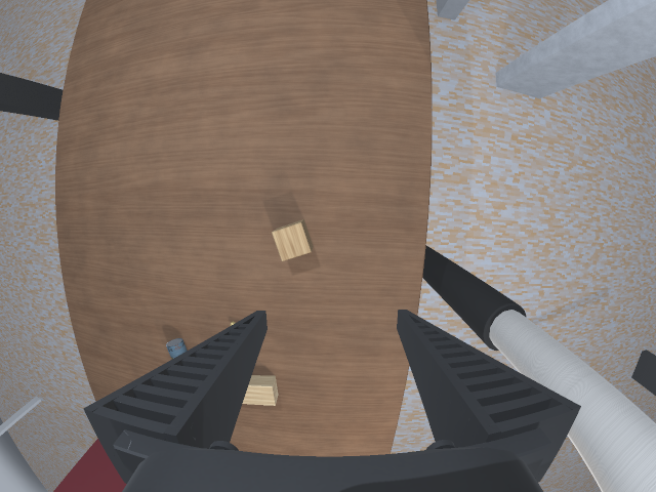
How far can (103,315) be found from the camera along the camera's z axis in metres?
0.475

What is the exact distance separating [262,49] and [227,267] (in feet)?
1.124

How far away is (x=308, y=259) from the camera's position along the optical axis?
0.444 m

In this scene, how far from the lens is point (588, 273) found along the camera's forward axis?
1.379 metres

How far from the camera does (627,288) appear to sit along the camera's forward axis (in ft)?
4.568

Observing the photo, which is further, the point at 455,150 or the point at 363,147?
the point at 455,150

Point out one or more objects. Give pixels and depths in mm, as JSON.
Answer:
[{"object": "block", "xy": [261, 391], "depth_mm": 454}, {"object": "cube", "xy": [292, 240], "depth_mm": 397}]

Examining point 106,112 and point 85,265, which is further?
point 85,265

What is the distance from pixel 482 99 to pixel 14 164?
3.093 m

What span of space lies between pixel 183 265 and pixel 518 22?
195.5cm

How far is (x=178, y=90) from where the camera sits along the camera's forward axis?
1.311 ft

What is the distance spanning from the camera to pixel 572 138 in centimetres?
124.2

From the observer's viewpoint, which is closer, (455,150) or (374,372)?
(374,372)

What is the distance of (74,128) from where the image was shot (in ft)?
1.341

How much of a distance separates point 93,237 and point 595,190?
7.283ft

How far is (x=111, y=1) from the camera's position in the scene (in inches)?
14.09

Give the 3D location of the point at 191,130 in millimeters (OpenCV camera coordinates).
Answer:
(-212, -178, 412)

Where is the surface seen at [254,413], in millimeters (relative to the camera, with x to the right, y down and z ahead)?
(-139, 317, 501)
